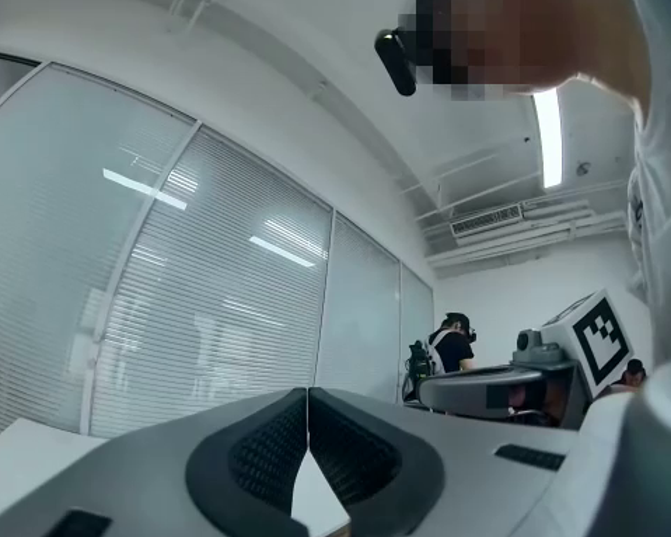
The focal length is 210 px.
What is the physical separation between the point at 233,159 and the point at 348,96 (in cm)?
145.8

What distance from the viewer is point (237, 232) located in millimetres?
993

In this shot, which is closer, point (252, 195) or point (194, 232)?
point (194, 232)

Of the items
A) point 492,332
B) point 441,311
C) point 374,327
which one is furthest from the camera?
point 441,311

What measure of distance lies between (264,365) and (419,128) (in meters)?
2.57

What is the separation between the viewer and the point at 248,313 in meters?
0.94

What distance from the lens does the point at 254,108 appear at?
1.24 m

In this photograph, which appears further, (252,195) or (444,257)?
(444,257)

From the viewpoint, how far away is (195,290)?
30.66 inches

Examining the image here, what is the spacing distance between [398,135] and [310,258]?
178.5 cm

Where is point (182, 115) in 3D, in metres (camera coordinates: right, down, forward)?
(-0.793, -0.866, 0.852)

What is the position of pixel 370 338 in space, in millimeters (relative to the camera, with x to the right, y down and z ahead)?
(283, 545, 1603)

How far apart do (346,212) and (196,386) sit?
1.54 metres

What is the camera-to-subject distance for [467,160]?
7.346ft

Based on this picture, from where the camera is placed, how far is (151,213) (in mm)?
696

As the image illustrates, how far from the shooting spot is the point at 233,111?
1106 millimetres

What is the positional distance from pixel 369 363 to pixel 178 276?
54.96 inches

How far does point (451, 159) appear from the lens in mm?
2270

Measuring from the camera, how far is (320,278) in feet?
4.43

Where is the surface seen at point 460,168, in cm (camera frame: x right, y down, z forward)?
(147.5, -117.8, 226.3)

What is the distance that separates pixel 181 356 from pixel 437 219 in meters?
3.42

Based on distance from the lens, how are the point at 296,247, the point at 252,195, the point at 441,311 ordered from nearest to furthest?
the point at 252,195
the point at 296,247
the point at 441,311
